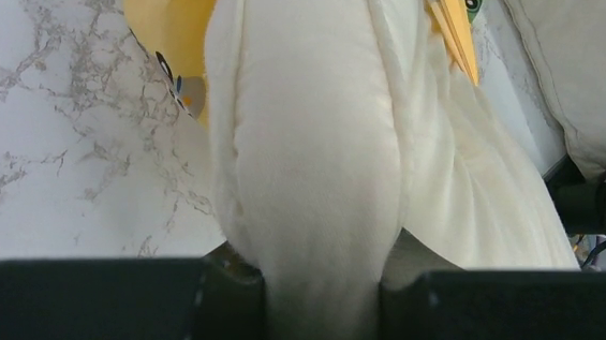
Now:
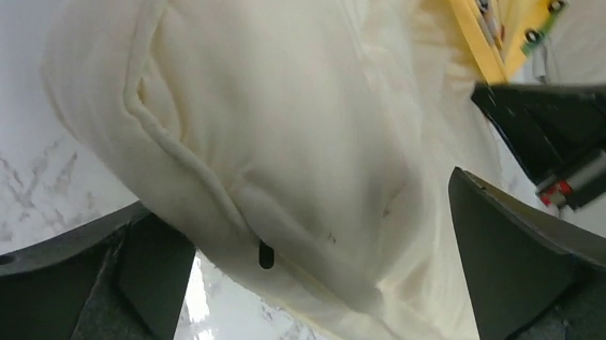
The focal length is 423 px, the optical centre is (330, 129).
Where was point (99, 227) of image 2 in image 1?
on the gripper
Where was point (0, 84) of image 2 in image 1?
out of view
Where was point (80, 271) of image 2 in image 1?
on the gripper
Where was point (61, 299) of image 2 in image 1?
on the gripper
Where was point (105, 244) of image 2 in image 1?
on the gripper
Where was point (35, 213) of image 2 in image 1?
out of view
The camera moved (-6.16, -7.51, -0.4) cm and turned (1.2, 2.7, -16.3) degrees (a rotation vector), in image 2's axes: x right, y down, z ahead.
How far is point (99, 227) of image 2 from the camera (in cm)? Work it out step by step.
In image 1: it moves with the camera, so can't triangulate
Depth by eye ≈ 9.9 cm
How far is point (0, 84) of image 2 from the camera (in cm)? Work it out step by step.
In image 1: out of view, so can't triangulate
Depth by eye ≈ 22.4 cm
